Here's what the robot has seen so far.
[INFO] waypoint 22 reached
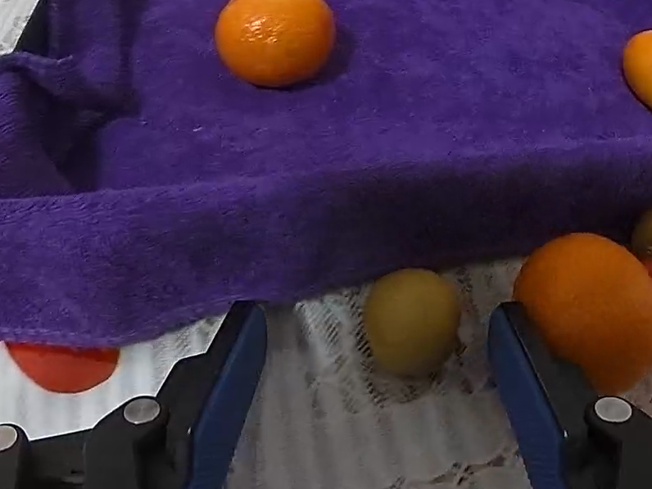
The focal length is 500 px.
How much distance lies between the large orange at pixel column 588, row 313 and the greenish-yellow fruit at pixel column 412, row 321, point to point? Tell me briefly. It comes to 3.9 centimeters.
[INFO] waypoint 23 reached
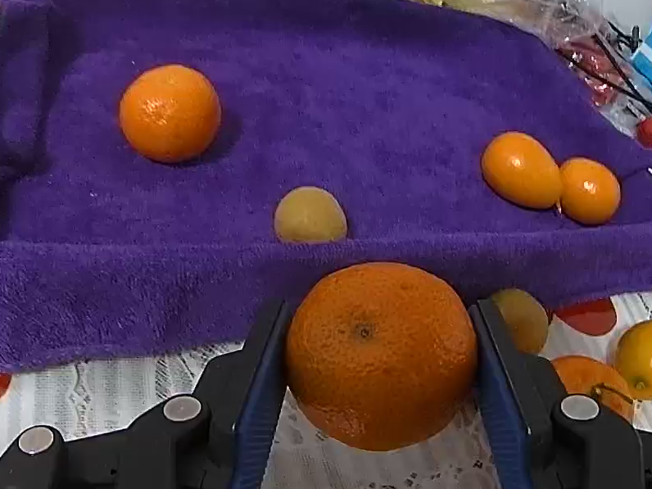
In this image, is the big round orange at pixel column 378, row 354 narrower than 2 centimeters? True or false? false
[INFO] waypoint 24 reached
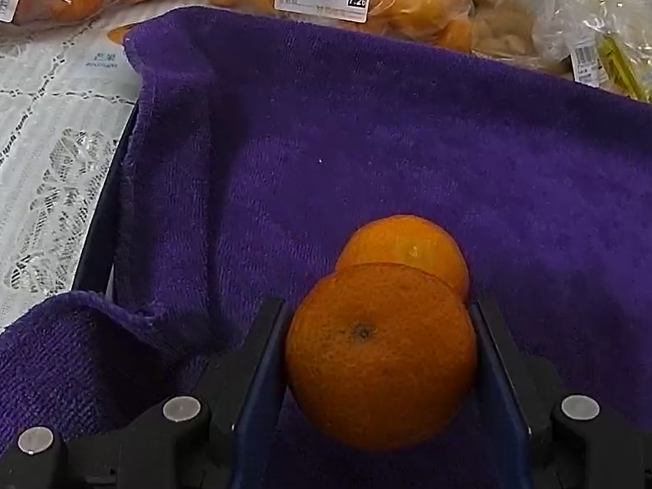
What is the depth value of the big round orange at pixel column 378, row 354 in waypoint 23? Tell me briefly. It's 9.2 centimeters away.
